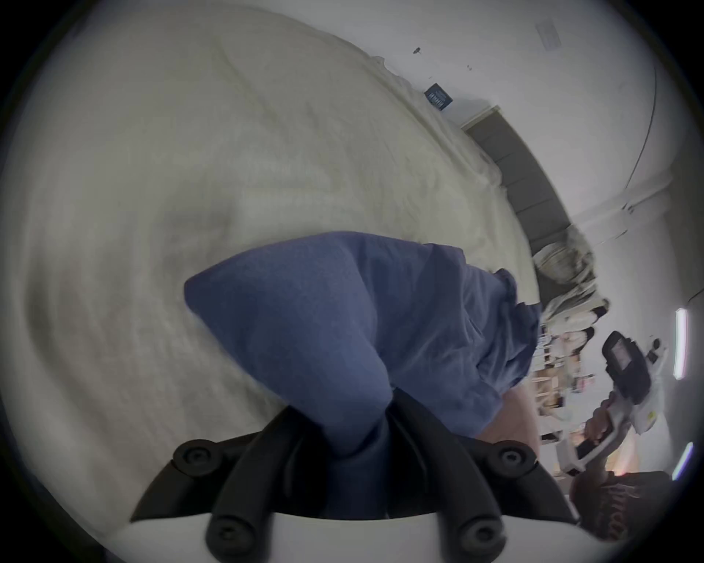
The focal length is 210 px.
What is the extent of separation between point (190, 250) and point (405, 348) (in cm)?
13.7

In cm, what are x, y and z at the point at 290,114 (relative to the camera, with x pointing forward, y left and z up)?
(12.4, 4.8, 13.1)

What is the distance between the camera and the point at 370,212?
0.483 ft

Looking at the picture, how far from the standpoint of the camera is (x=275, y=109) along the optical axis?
116mm

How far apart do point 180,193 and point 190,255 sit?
0.03 m

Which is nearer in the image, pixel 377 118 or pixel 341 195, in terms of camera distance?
pixel 341 195

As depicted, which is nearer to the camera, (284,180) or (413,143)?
(284,180)

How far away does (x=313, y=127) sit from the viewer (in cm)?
13.6

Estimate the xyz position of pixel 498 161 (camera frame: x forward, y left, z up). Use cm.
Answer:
(80.1, -76.9, 63.6)

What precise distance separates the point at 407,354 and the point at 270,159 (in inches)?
6.06

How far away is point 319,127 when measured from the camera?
0.14 metres

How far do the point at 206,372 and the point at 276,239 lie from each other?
0.226ft

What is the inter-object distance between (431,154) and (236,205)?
0.34 m

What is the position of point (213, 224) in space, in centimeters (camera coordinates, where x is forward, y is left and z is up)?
(7.9, 6.3, 2.6)

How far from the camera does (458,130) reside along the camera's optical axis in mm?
846

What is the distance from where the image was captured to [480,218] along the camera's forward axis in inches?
14.45

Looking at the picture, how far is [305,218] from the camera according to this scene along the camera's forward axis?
0.11m

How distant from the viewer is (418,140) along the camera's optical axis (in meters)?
0.28

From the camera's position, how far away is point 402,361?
0.13 m

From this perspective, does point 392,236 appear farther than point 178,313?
Yes

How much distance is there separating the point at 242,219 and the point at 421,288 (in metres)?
0.12

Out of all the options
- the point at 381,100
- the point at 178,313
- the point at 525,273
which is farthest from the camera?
the point at 525,273

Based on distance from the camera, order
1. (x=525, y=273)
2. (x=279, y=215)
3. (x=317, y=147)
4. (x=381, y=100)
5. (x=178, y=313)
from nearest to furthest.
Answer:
(x=178, y=313), (x=279, y=215), (x=317, y=147), (x=381, y=100), (x=525, y=273)
